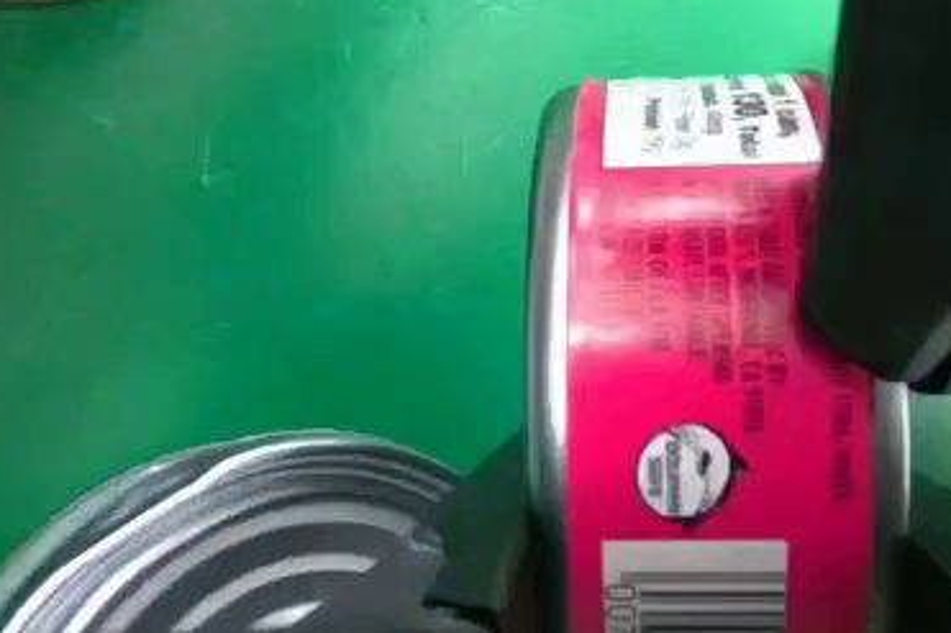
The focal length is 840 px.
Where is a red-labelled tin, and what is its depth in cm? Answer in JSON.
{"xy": [716, 485], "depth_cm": 7.4}
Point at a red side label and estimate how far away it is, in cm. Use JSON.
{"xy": [708, 280], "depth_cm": 7.7}
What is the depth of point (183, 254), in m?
0.146
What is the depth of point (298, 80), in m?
0.164
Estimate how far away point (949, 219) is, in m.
0.065
